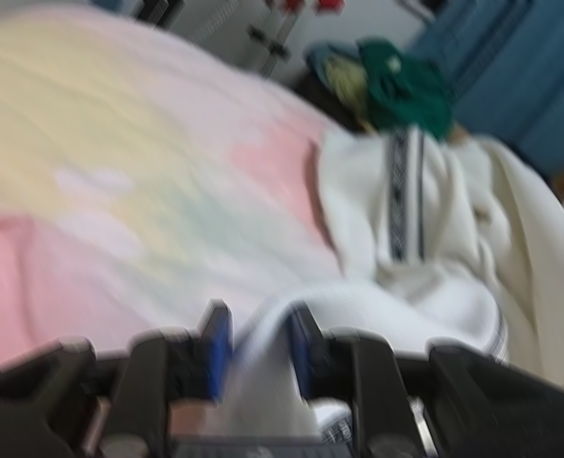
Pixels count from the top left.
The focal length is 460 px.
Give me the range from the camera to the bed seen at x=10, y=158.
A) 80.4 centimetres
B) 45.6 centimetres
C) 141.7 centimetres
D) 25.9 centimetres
D) 25.9 centimetres
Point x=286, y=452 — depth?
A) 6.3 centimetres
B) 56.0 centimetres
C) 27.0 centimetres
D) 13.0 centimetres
A) 6.3 centimetres
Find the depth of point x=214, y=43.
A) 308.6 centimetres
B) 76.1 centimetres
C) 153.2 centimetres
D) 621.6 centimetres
C) 153.2 centimetres
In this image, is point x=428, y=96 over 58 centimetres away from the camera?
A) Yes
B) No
A) Yes
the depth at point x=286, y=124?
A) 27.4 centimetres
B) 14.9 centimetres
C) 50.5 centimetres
C) 50.5 centimetres
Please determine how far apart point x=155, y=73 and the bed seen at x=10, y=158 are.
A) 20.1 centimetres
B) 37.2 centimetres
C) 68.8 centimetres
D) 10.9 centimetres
A) 20.1 centimetres
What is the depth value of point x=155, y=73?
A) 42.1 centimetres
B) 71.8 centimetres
A) 42.1 centimetres
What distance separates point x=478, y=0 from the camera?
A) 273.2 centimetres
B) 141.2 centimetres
B) 141.2 centimetres
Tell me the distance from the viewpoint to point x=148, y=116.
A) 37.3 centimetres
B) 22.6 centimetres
A) 37.3 centimetres
